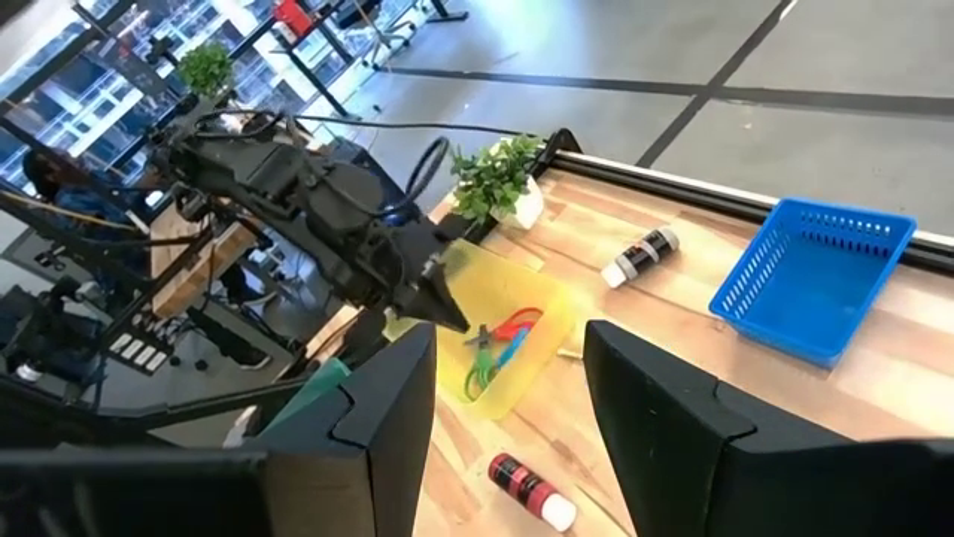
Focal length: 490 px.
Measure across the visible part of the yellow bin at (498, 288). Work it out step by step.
Actual span ≈ 19.6 cm
Edges: (461, 400), (518, 265)
Apparent span = sqrt((518 - 461)^2 + (400 - 265)^2) = 147 px
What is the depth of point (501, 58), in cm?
338.1
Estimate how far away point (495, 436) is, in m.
0.58
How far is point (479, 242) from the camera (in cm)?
83.8
